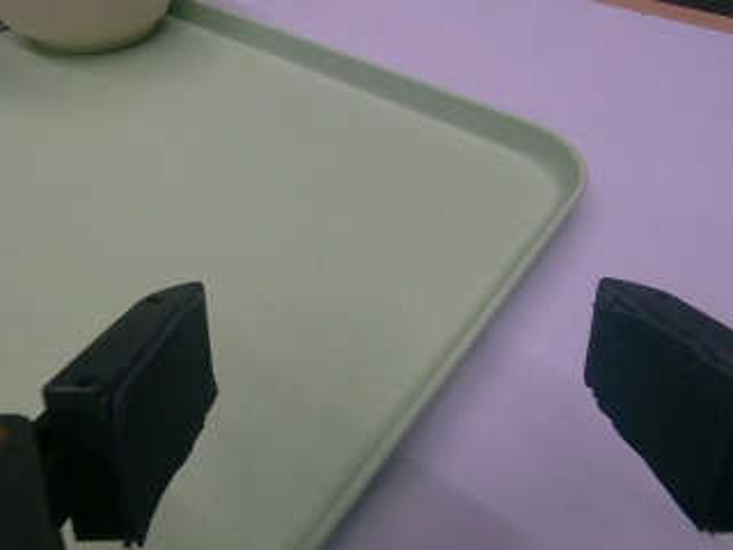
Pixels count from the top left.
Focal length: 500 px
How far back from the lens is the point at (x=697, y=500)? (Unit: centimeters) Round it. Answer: Approximately 7 centimeters.
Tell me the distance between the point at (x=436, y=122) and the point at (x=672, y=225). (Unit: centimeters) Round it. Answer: Approximately 11 centimeters.
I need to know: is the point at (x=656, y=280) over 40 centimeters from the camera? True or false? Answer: False.
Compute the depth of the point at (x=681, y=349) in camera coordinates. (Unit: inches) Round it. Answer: Approximately 3 inches.
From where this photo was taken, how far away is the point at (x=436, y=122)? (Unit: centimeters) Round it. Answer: Approximately 24 centimeters.
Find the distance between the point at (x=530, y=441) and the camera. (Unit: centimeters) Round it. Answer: Approximately 14 centimeters.
